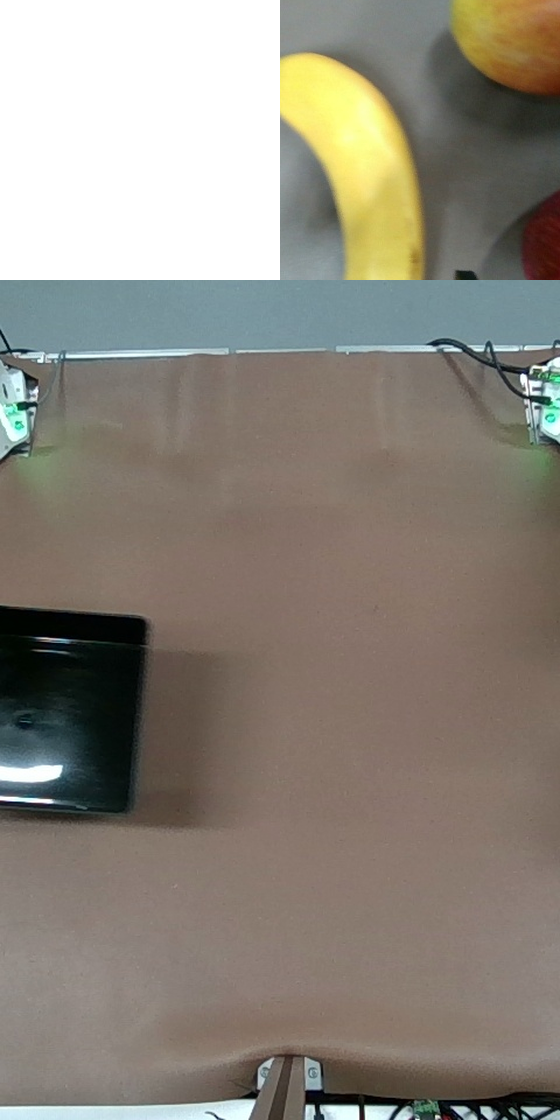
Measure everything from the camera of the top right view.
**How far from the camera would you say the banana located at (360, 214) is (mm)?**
161

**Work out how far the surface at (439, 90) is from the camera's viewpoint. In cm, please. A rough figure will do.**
19

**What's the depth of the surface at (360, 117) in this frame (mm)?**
161

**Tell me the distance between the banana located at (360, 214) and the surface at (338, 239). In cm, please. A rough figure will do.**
4

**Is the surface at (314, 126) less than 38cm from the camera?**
Yes.

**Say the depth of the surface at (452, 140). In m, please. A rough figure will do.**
0.19

